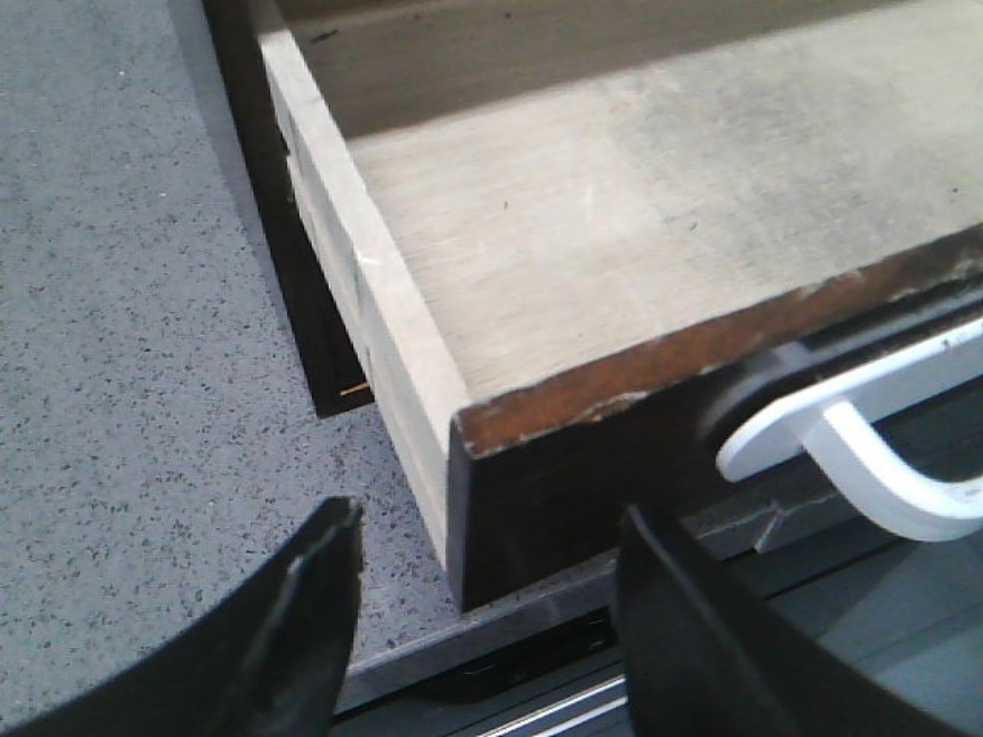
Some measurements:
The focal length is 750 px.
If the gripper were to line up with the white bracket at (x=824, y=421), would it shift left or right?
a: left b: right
b: right
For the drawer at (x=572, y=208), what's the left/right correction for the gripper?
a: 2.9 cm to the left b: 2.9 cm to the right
b: 2.9 cm to the right
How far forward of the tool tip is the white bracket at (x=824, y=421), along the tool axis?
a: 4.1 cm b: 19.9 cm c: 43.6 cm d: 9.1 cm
a: 4.1 cm
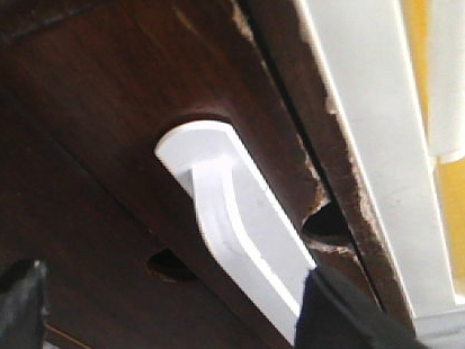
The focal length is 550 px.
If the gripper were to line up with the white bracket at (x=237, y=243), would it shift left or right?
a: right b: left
a: right
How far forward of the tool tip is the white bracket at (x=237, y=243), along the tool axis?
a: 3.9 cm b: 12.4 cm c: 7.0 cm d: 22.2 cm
c: 7.0 cm
